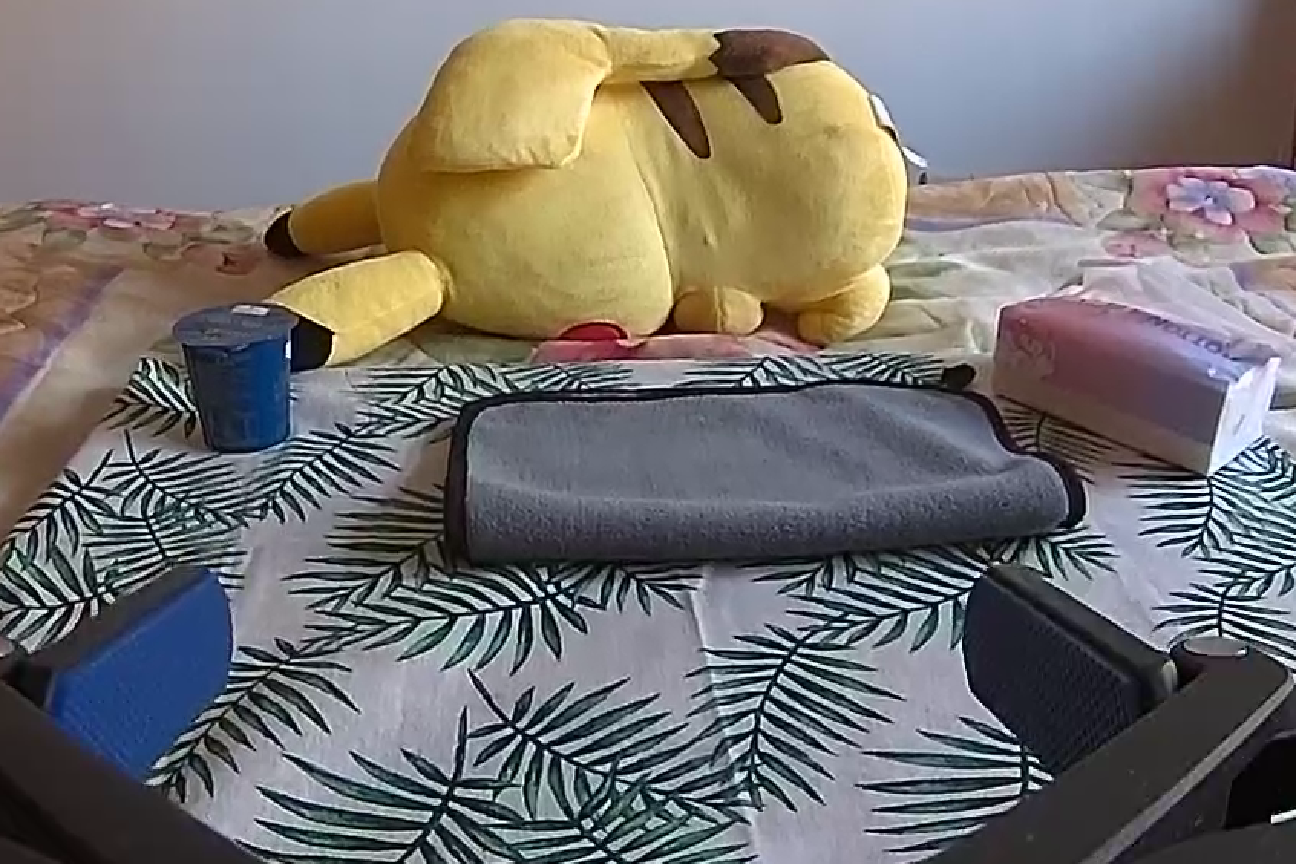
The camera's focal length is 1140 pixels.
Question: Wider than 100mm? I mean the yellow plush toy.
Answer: Yes

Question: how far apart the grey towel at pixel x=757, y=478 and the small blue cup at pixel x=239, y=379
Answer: I get 264mm.

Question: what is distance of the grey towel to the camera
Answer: The depth is 533mm.

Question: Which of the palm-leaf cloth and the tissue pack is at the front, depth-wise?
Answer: The palm-leaf cloth is nearer the lens.

